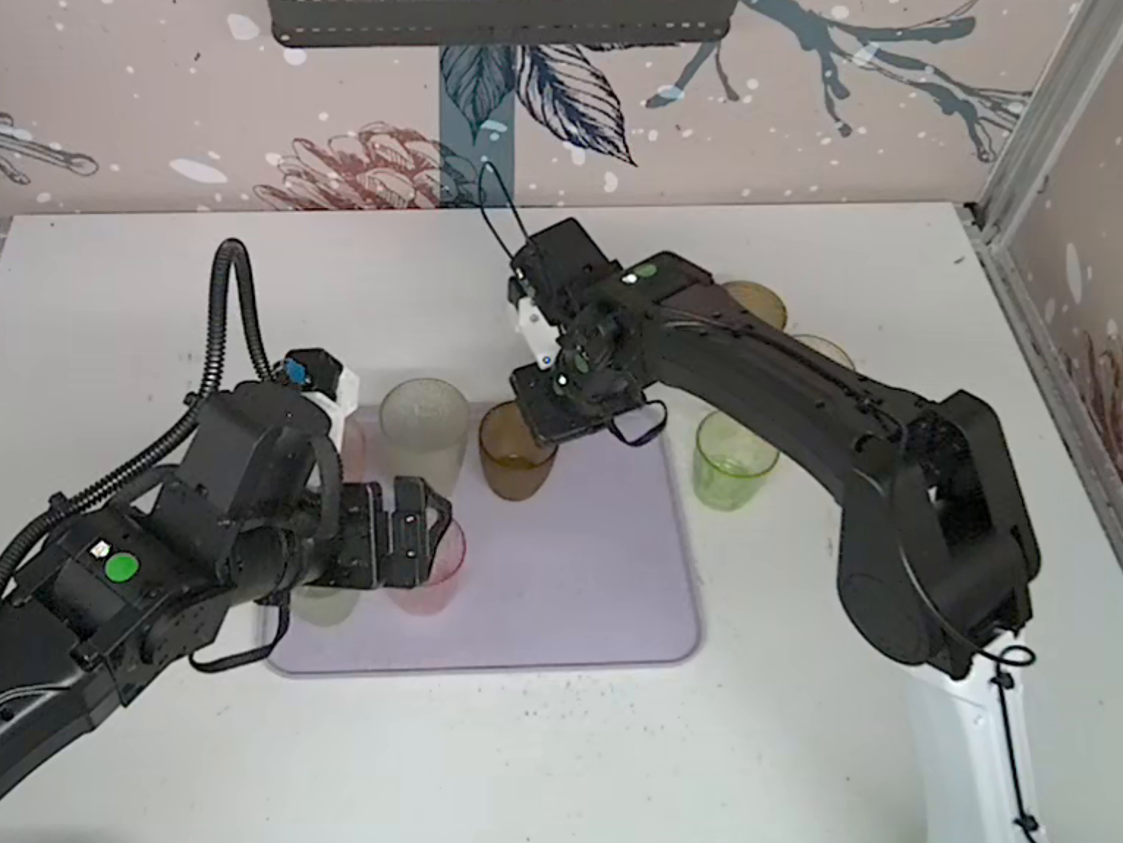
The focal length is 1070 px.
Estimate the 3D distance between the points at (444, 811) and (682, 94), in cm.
75.6
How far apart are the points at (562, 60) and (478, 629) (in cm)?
58.4
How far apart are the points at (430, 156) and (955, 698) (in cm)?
79.4
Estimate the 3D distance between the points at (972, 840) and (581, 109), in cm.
77.6
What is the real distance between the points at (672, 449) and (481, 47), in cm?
45.7
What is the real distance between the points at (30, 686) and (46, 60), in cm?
78.4
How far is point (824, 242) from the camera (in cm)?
121.8
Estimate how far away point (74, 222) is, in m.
1.25
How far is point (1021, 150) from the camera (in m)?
1.18
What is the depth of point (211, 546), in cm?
54.4
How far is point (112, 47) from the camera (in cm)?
109.4
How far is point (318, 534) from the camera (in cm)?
63.1
